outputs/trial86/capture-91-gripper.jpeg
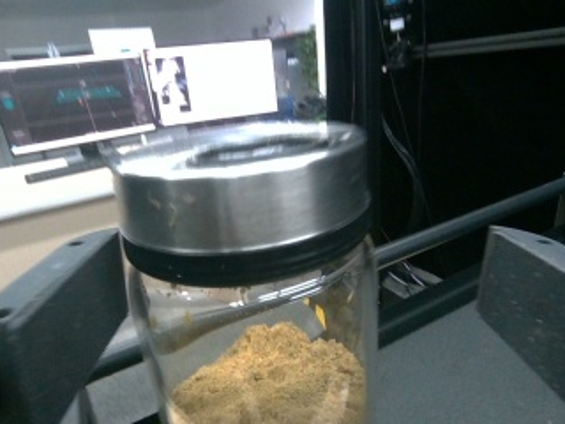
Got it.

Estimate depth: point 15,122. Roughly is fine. 1.5 m.
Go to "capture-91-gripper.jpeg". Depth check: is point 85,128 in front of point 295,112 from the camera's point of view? Yes.
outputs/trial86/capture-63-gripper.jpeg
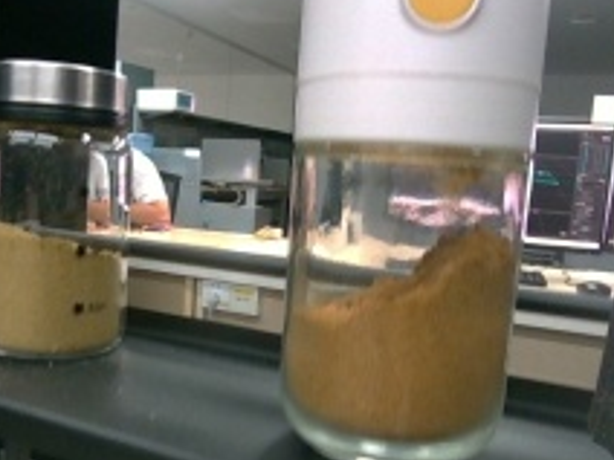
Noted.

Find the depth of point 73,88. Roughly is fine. 0.2 m.
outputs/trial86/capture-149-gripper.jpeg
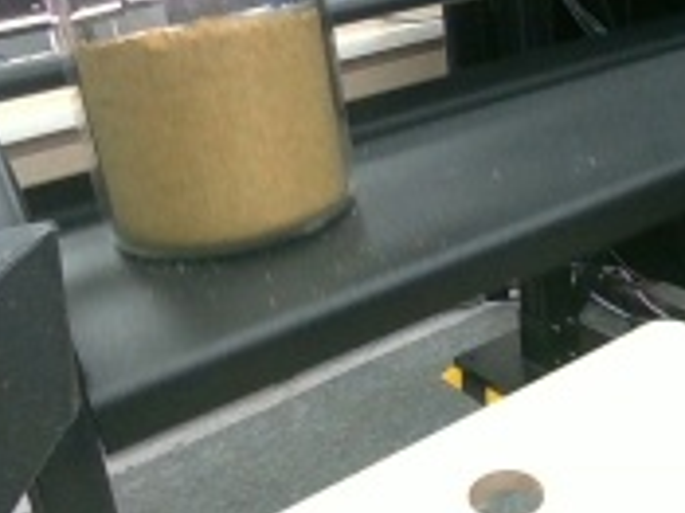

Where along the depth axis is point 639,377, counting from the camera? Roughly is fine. 0.5 m.
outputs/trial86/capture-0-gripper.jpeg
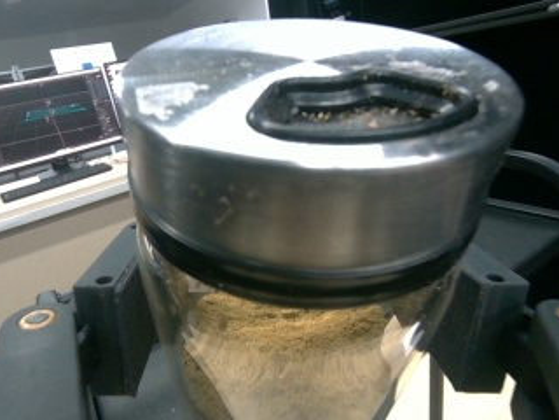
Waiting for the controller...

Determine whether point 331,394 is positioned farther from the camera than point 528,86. No.
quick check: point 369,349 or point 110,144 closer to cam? Point 369,349.
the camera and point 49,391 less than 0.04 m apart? No.
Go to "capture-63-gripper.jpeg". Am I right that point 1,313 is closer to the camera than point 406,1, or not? No.
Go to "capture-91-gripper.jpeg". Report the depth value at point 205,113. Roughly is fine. 1.8 m.
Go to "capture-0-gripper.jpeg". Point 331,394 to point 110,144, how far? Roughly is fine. 1.9 m.
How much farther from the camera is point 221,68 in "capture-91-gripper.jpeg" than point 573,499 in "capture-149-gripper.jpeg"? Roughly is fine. 1.4 m.
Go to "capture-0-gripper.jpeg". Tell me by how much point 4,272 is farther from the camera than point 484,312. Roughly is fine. 1.2 m.
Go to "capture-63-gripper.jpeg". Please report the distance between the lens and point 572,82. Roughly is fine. 5.1 m.
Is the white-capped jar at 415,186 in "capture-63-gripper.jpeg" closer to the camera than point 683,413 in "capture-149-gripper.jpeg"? Yes.
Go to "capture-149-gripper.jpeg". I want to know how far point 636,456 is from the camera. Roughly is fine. 0.5 m.
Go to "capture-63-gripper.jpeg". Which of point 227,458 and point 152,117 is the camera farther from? Point 152,117.
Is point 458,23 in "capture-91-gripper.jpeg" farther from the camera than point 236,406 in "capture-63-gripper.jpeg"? Yes.
